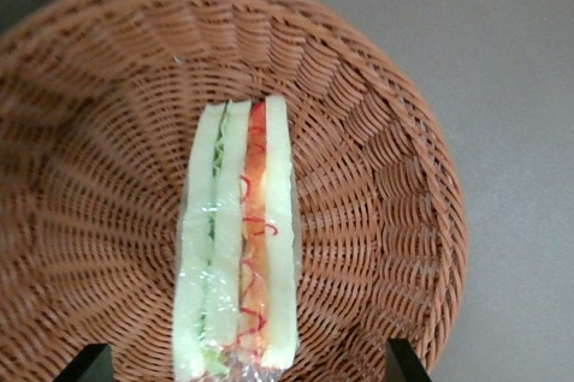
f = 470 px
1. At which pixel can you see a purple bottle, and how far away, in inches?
no purple bottle in view
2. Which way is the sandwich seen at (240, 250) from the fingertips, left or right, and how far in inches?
left by 0.7 inches
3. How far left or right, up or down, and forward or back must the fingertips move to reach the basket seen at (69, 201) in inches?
left by 5.3 inches, up by 1.1 inches and forward by 4.9 inches
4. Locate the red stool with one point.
not in view
